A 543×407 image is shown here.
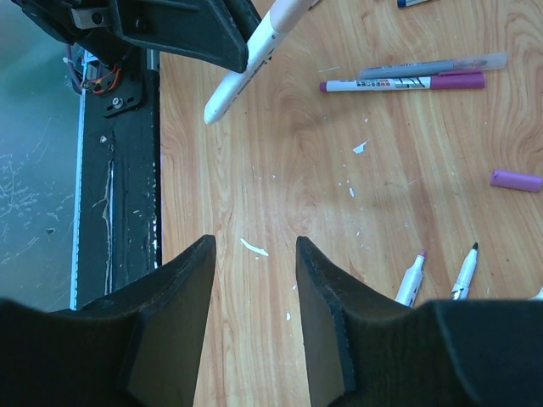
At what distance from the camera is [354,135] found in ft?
1.018

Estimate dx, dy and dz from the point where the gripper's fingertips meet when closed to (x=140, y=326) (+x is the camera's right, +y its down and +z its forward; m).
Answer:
(-0.019, 0.005, -0.085)

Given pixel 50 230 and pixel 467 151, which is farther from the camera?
pixel 50 230

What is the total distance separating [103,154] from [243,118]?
0.656 feet

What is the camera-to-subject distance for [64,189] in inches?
17.40

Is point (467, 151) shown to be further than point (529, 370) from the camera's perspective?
Yes

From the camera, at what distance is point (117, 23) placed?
7.06 inches

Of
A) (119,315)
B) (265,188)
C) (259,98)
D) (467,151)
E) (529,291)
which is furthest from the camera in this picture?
(259,98)

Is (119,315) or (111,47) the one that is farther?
(111,47)

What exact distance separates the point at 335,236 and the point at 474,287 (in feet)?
0.371

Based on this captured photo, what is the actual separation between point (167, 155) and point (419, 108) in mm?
274

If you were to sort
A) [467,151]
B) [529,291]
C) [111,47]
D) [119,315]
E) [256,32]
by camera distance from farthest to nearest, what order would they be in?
[111,47]
[467,151]
[529,291]
[256,32]
[119,315]

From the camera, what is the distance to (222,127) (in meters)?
0.370

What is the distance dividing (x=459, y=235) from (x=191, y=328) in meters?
0.234

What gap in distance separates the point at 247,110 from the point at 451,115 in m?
0.200

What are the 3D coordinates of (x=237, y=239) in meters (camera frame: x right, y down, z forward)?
(-0.032, 0.038, 0.332)

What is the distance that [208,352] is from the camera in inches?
12.45

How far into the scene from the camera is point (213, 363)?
31.2 cm

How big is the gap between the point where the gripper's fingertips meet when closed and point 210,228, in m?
0.205

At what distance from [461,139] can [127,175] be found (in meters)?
0.361

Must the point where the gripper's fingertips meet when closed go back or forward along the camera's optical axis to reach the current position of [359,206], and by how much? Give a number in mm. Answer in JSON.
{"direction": "forward", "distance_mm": 145}

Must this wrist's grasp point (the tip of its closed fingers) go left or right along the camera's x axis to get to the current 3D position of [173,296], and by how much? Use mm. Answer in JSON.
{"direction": "left", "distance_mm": 18}

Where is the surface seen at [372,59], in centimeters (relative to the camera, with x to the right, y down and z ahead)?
(10.1, -13.8, 32.1)

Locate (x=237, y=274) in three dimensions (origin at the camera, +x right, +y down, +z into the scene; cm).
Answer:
(-3.0, 7.1, 32.3)

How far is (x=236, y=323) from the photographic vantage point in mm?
313

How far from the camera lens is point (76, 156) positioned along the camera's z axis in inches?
17.64

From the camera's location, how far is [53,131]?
47.9 centimetres
